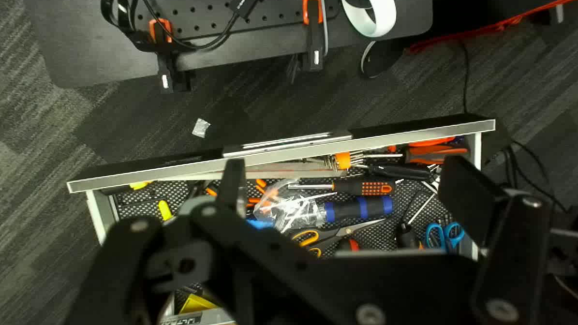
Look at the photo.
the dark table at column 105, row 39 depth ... 0.588 m
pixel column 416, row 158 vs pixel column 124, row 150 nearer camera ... pixel column 416, row 158
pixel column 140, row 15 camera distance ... 0.568 m
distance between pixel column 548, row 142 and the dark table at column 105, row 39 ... 1.746 m
